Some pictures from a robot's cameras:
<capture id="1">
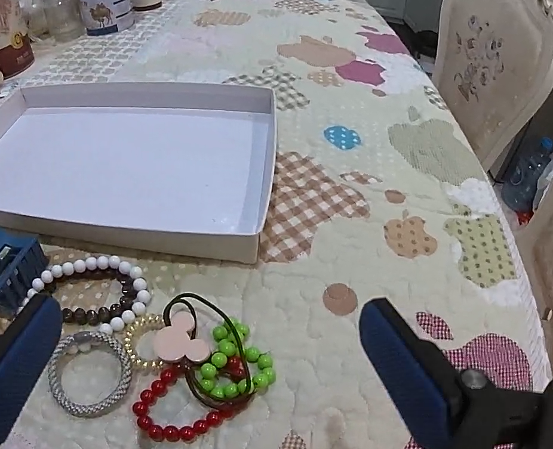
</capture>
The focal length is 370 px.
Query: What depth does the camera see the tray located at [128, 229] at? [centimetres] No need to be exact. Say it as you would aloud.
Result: Twenty-four centimetres.
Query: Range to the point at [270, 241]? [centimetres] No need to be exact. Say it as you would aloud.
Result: Twenty-nine centimetres.
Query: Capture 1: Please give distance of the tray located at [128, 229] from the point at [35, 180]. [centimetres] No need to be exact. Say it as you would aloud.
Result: Fifteen centimetres.
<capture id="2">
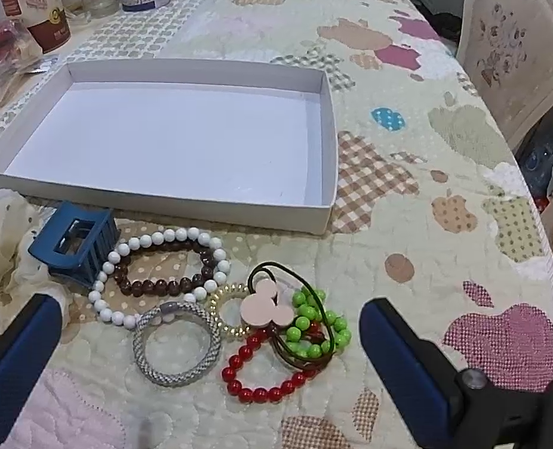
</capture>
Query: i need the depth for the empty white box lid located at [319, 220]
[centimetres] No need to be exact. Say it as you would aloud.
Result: Twenty-eight centimetres.
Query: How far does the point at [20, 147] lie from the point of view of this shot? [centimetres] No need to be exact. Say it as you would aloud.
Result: Thirty-three centimetres.
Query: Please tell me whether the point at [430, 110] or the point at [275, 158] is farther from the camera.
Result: The point at [430, 110].
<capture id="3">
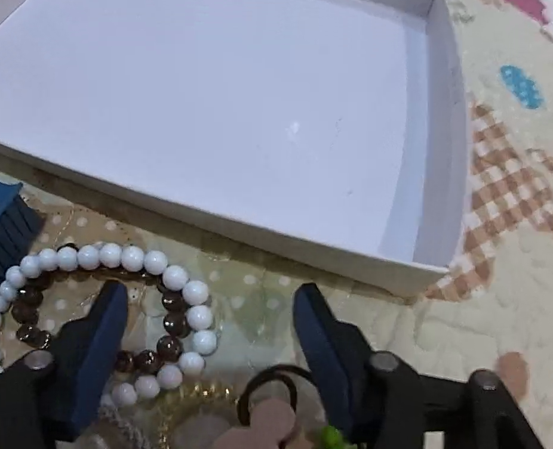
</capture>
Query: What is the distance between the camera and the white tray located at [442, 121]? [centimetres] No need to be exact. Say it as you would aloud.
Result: Seventeen centimetres.
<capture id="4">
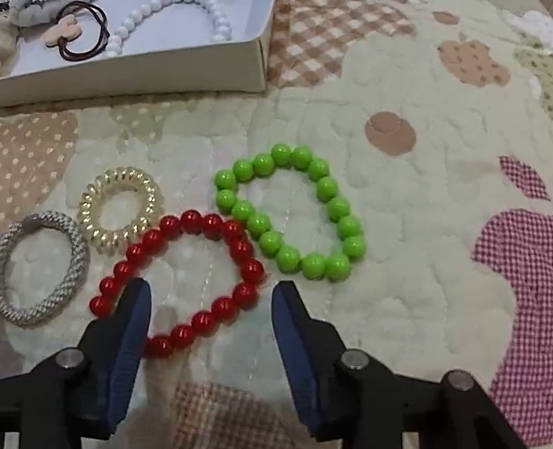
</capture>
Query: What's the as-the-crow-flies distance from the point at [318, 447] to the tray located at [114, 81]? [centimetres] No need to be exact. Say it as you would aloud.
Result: Twenty centimetres.
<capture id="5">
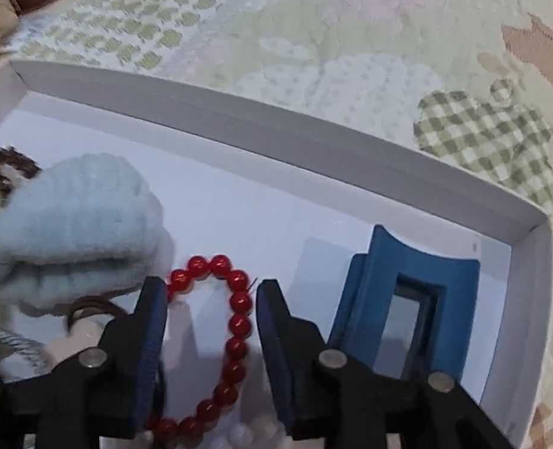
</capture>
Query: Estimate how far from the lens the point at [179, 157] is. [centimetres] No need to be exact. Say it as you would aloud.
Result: Eighteen centimetres.
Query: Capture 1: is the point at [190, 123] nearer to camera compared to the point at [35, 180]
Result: No.
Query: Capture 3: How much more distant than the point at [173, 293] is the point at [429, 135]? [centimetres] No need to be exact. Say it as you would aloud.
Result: Four centimetres.
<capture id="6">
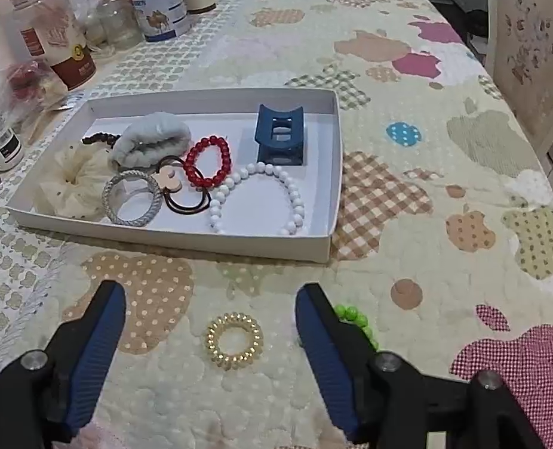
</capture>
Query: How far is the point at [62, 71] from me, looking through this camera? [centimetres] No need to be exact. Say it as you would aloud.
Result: Fifty-two centimetres.
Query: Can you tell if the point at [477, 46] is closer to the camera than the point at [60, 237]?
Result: No.
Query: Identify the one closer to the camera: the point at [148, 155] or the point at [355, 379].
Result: The point at [355, 379].
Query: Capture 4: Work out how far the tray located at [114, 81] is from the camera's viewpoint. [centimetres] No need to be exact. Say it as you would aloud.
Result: Seventeen centimetres.
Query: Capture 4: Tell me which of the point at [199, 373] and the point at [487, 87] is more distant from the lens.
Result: The point at [487, 87].
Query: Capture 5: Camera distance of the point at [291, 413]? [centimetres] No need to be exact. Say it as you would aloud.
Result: Seven centimetres.
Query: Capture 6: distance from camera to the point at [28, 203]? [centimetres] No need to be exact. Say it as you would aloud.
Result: Thirty-five centimetres.
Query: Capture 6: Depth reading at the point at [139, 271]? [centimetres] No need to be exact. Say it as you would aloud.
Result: Twenty-nine centimetres.
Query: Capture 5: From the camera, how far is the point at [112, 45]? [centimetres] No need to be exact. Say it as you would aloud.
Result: Twenty-three centimetres.
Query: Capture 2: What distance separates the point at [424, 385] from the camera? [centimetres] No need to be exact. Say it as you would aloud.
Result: Eight centimetres.
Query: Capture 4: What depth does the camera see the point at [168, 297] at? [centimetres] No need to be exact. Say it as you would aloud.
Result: Fourteen centimetres.
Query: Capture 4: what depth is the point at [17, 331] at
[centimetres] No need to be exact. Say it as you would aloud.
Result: Thirteen centimetres.
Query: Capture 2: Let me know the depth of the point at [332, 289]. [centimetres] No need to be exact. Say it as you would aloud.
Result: Twenty-seven centimetres.
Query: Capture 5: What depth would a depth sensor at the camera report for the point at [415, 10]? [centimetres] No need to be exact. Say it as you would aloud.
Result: Twenty-four centimetres.
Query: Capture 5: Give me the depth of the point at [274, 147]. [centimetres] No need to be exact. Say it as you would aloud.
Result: Seventeen centimetres.
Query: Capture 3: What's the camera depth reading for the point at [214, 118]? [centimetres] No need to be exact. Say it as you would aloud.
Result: Seventeen centimetres.
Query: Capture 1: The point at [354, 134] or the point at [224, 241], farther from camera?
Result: The point at [354, 134].
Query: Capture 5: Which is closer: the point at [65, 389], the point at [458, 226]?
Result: The point at [65, 389].
